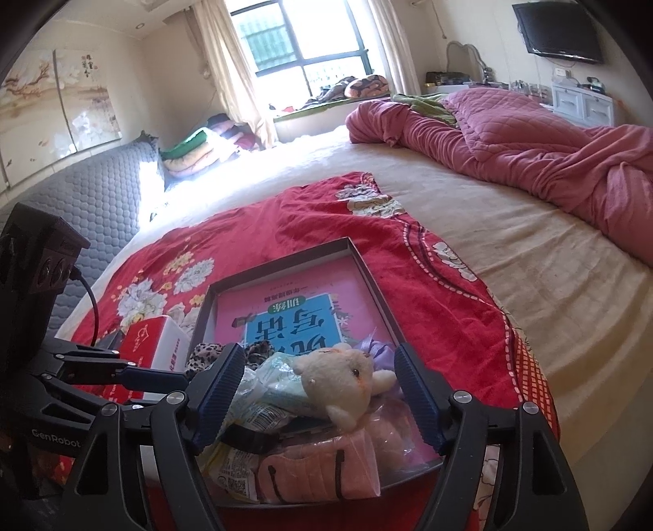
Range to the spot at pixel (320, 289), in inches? 12.9 inches
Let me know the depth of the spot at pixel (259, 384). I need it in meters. 0.177 meters
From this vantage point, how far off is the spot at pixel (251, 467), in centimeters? 15.0 centimeters
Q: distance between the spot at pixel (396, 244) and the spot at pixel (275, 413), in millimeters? 264 millimeters
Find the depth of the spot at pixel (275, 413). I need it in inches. 6.9 inches
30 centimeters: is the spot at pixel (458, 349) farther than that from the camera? no
